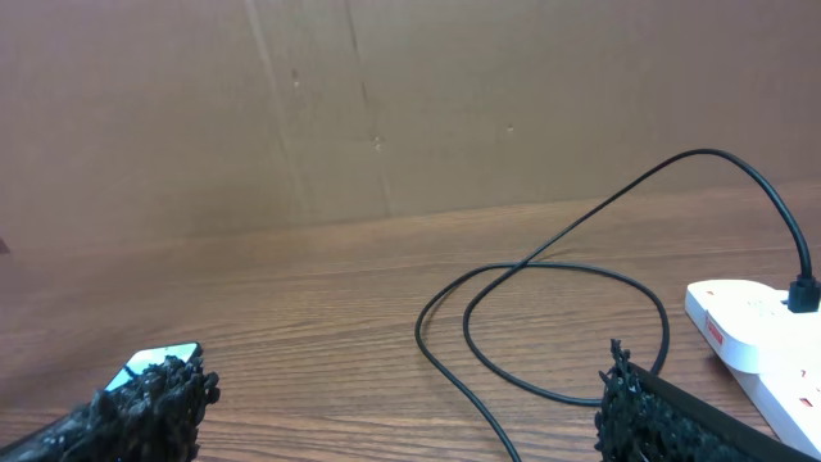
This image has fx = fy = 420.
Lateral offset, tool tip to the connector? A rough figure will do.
24 cm right
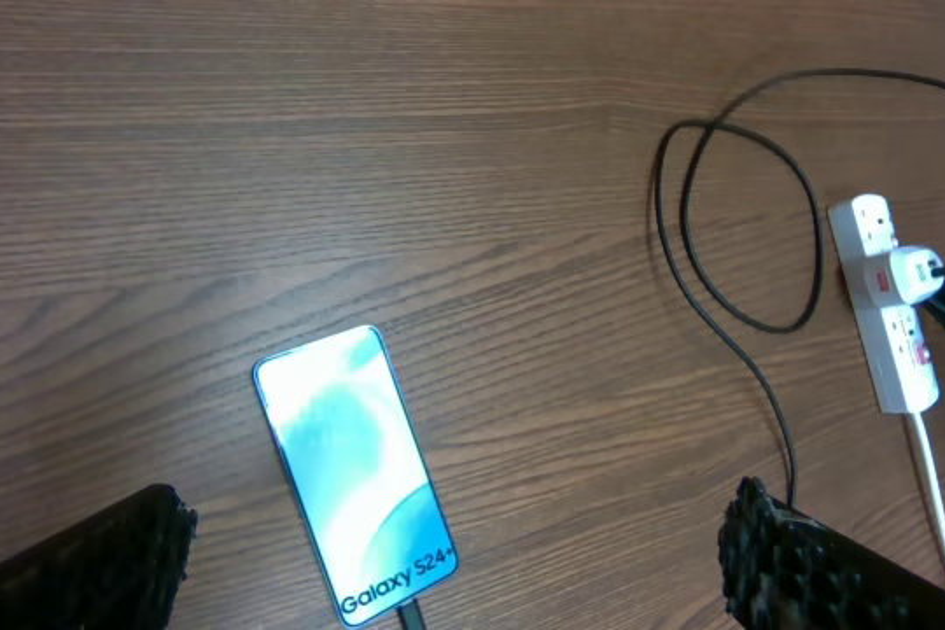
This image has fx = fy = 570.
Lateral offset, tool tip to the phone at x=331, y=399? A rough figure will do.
7 cm left
